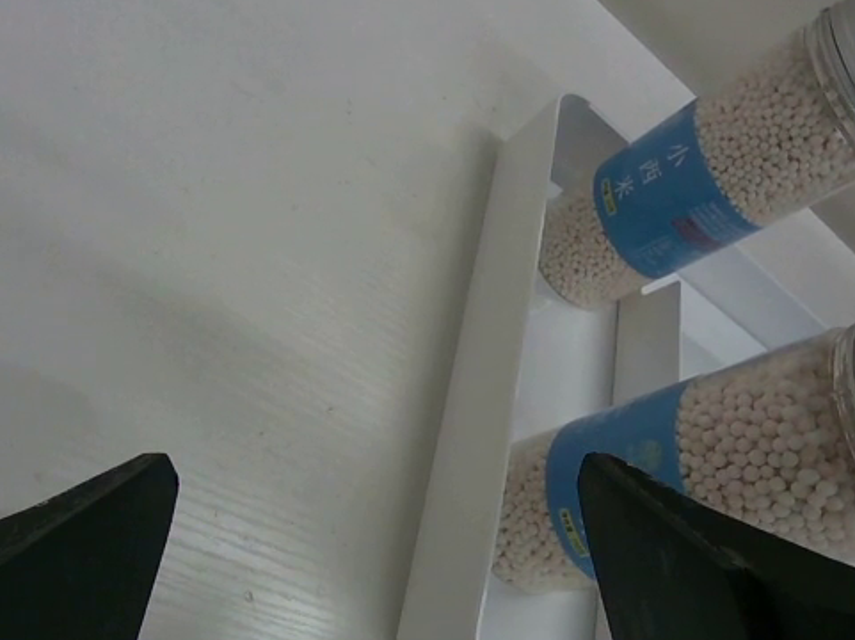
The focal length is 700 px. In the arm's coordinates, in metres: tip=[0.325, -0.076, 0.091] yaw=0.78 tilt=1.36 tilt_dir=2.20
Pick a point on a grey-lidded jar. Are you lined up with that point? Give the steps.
Grey-lidded jar: at (832, 105)
Going straight down, the gripper lands at: (230, 536)
Gap right in the picture ~ 0.139 m
Gap up in the picture ~ 0.136 m
Picture right, in the arm's axes = (cos(yaw), sin(yaw)) = (cos(0.78), sin(0.78)) = (0.711, 0.703)
Picture up, in the arm's axes = (-sin(yaw), cos(yaw)) = (-0.703, 0.711)
Move = gap right * picture right + gap up * picture up = 0.139 * (0.711, 0.703) + 0.136 * (-0.703, 0.711) = (0.003, 0.194) m
New position = tip + move = (0.325, -0.076) + (0.003, 0.194) = (0.328, 0.118) m
Distance to move = sqrt(0.003**2 + 0.194**2) = 0.194 m
Lined up (within 0.02 m)? 0.194 >= 0.02, so no
